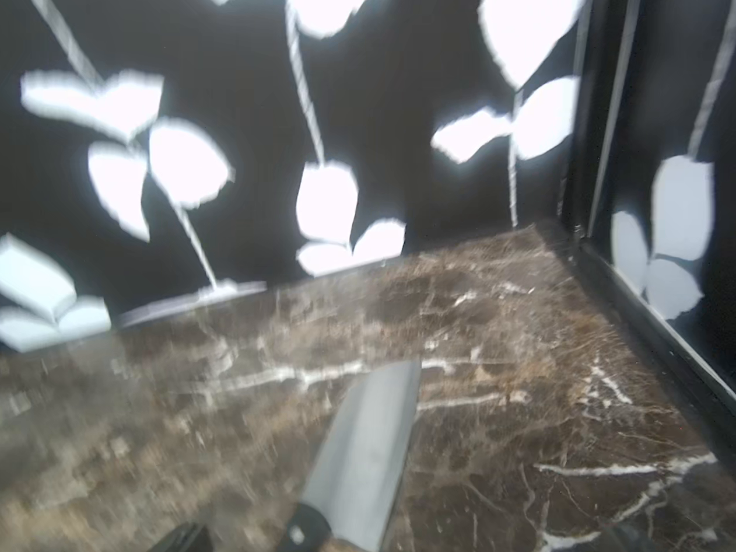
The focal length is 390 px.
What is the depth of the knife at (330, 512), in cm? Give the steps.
Physical size ≈ 6.1 cm
Edge pixels: (300, 498), (383, 537)
Size in the image = sqrt((383 - 300)^2 + (537 - 498)^2) = 92 px
Distance from the camera = focal length * physical size / size in the image = 390 * 6.1 / 92 = 25.9 cm
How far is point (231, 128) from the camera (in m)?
0.375
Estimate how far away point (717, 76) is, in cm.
28.0
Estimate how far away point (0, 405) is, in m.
0.366
